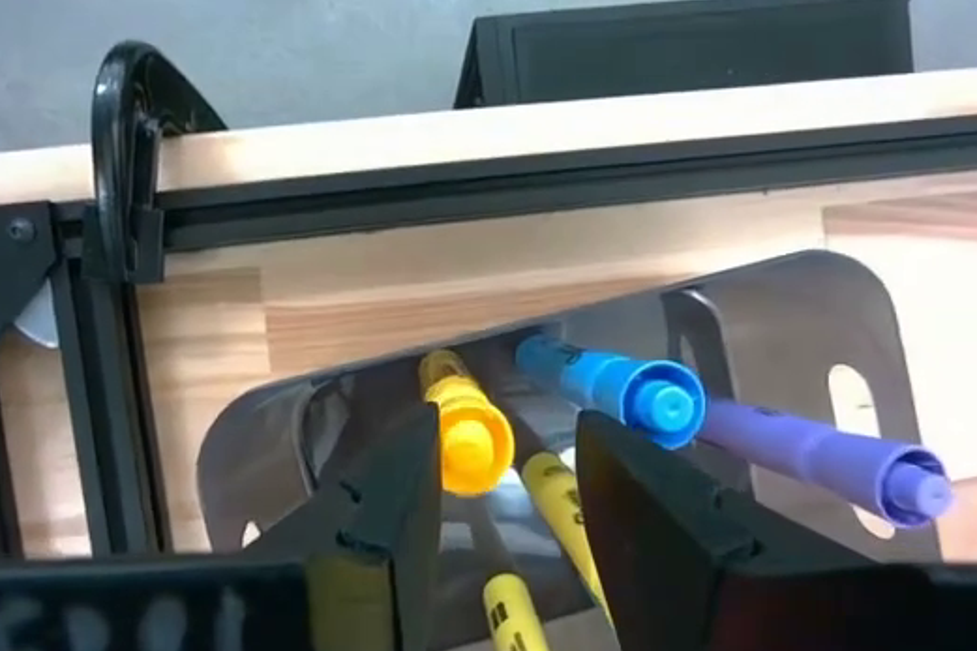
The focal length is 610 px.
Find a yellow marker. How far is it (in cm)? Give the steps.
Position in the image: (516, 625)
Edge pixels: (490, 624), (536, 614)
Size in the image = sqrt((536 - 490)^2 + (624 - 614)^2) = 47 px
Actual size ≈ 1.7 cm
Distance from the camera = focal length * actual size / size in the image = 610 * 1.7 / 47 = 22.1 cm
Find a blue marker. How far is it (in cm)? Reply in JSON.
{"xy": [646, 391], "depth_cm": 12.3}
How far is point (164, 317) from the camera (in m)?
0.23
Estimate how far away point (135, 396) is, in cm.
22.1
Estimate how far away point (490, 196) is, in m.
0.22
